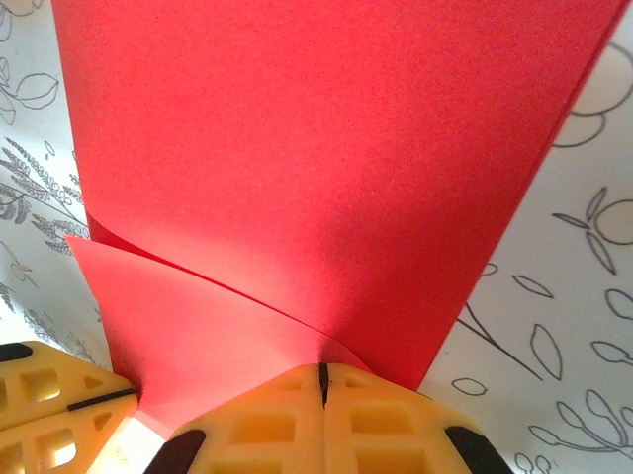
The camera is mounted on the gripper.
Check: the spot at <411, 393> nearer than 31 mm to camera? (yes/no) Answer: no
Tell me the distance between the camera and the spot at <286, 388>. Answer: 78 mm
Would you say the spot at <578, 419> or the spot at <133, 136> is farther from the camera? Answer: the spot at <133, 136>
